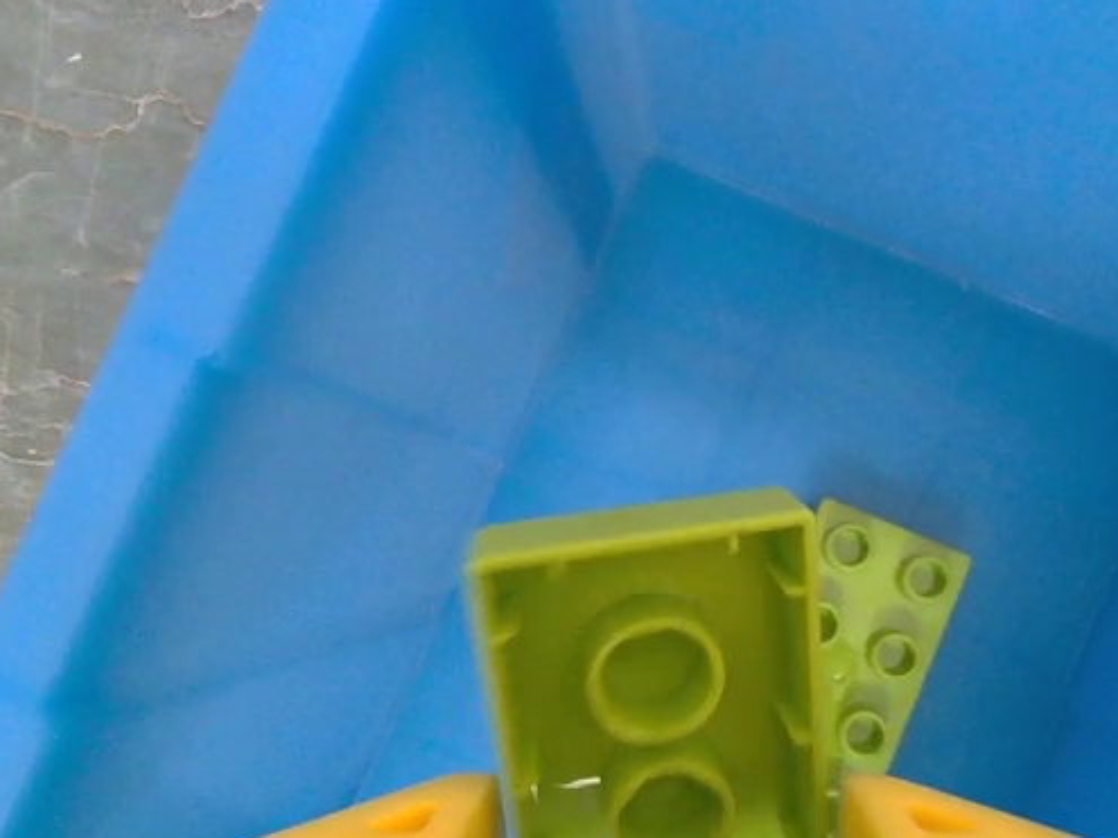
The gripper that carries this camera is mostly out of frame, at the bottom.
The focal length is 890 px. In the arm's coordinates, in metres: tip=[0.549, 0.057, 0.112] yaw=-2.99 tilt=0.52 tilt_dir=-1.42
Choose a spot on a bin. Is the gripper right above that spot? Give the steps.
Bin: pixel (285, 441)
Where the gripper would land: (669, 810)
Offset right in the image ≈ -0.044 m
Offset up in the image ≈ 0.041 m
Image right, in the arm's axes = (cos(yaw), sin(yaw)) = (cos(-2.99), sin(-2.99)) = (-0.989, -0.151)
Image up, in the arm's axes = (-sin(yaw), cos(yaw)) = (0.151, -0.989)
Move = offset right * image right + offset up * image up = -0.044 * (-0.989, -0.151) + 0.041 * (0.151, -0.989) = (0.050, -0.034) m
Goal = tip + move = (0.549, 0.057) + (0.050, -0.034) = (0.599, 0.023) m
Distance to move = sqrt(0.050^2 + (-0.034)^2) = 0.060 m
Lined up (within 0.02 m)? 0.060 >= 0.02, so no
